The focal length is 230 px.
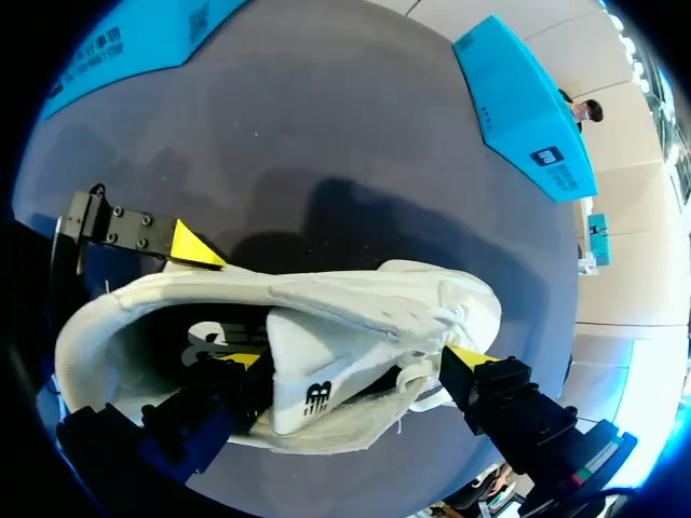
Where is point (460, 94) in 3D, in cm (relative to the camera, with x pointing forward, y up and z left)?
(26.3, 27.6, -16.0)

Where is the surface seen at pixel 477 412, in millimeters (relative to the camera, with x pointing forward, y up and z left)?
(63, -55, -43)

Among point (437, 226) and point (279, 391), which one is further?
point (437, 226)

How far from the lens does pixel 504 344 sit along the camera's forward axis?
275mm

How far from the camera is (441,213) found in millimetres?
221

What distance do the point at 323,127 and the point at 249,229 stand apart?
0.108 meters

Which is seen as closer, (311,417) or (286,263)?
(311,417)

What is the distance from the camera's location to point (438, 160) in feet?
0.739

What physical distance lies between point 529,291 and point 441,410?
0.251m

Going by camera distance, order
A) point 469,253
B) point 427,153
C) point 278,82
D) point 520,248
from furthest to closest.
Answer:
point 520,248, point 469,253, point 427,153, point 278,82

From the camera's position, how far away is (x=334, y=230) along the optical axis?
0.569ft

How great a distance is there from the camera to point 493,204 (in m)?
0.268

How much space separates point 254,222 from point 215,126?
3.73 inches

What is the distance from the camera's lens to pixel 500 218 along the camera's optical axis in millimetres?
274

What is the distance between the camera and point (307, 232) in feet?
0.541

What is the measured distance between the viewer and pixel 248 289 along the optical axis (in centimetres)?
7.2

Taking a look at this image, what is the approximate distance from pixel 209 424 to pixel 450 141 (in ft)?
1.058

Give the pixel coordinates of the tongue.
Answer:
[309,379]
